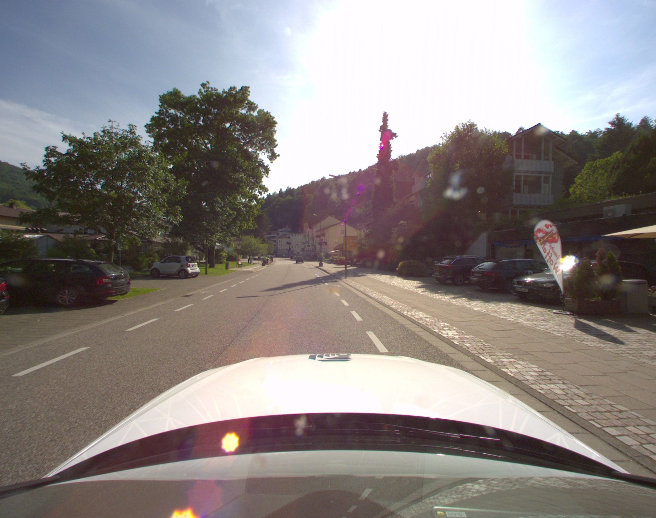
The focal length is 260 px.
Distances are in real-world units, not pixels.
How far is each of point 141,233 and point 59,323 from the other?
195 inches

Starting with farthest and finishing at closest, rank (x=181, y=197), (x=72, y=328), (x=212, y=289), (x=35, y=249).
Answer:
(x=35, y=249), (x=212, y=289), (x=181, y=197), (x=72, y=328)

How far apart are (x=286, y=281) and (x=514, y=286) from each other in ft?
39.4

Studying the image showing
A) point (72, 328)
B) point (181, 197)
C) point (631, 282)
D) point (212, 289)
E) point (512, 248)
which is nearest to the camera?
point (72, 328)

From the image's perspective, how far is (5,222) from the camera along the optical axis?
47.9 metres

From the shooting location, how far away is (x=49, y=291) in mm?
7726

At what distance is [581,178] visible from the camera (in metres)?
48.8

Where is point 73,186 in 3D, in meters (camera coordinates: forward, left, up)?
(8.40, 8.29, 2.33)

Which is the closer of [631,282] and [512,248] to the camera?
[631,282]

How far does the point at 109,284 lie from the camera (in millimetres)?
8285

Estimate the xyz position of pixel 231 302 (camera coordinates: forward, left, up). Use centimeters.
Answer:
(911, 337, -150)

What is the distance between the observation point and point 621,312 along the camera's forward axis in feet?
23.1

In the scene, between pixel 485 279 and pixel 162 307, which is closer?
pixel 162 307

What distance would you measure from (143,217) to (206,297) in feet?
18.6

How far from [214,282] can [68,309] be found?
887 cm

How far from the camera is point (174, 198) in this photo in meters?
10.8

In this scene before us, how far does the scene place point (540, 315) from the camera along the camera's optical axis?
6.66m

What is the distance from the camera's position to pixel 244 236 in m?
58.0

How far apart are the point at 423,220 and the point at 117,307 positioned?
76.6 feet

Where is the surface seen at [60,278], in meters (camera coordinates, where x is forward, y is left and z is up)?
(7.77, 8.04, -0.57)

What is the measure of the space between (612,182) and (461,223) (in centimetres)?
1149

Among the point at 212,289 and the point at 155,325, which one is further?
the point at 212,289

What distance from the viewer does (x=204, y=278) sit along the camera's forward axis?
1885 cm
